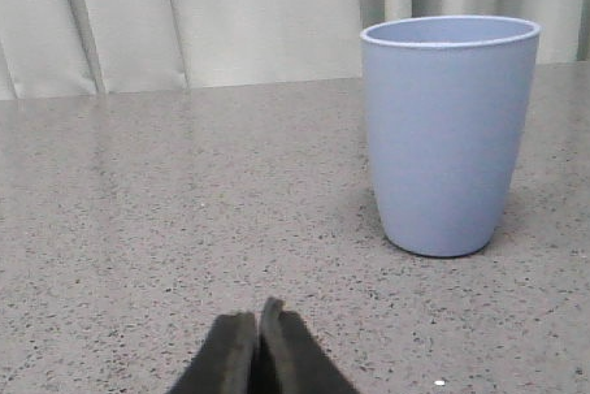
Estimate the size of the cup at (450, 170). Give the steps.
True size ≈ 12.1 cm
Edges: (450, 16), (450, 256)
Apparent size = 256 - 16 = 240 px
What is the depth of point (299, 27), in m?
0.649
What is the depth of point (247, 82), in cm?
67.6
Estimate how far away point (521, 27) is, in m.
0.293
